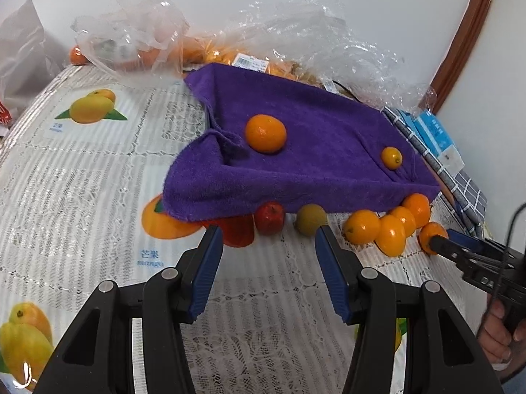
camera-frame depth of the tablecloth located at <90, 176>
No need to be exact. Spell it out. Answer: Thirteen centimetres.
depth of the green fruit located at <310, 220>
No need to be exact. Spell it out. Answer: Seventeen centimetres.
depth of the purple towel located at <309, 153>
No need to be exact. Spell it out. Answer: Twenty-five centimetres.
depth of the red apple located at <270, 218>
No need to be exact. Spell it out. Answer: Fifteen centimetres.
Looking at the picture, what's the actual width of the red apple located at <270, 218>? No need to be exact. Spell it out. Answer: Two centimetres.
